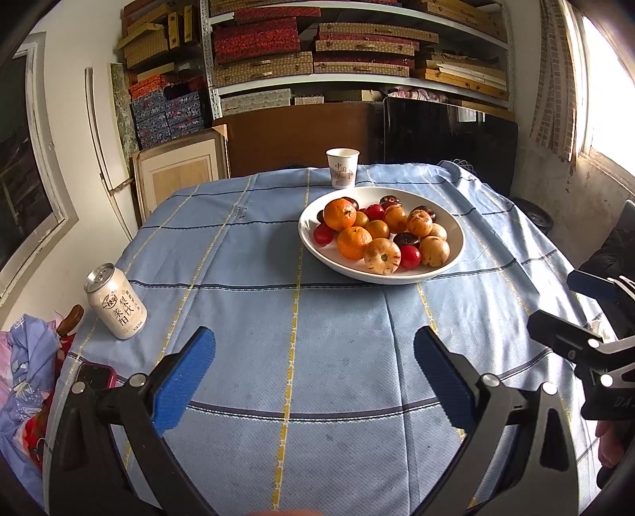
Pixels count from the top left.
Input: Tell me how far into the scene the paper cup near (x=342, y=168) sits, measured from the camera. (Unit: centimetres) Digits only.
Output: 49.9
Input: Tell me how far into the scene the table near (x=254, y=318) sits, measured from the camera. (Unit: centimetres) Digits only.
Output: 27.6
Input: Tell me how far into the scene point (x=204, y=168) sits, measured from the camera. (Unit: centimetres) Digits only.
Output: 119.5
Input: Tell me how far into the scene point (x=123, y=208) sits, measured from the camera. (Unit: centimetres) Digits only.
Output: 115.3
Input: Tell me how far into the scene point (x=373, y=373) sits, measured from the camera. (Unit: centimetres) Digits only.
Output: 21.4
Input: Tell me how far into the scene point (x=239, y=160) sits, measured from the camera. (Unit: centimetres) Digits only.
Output: 125.2
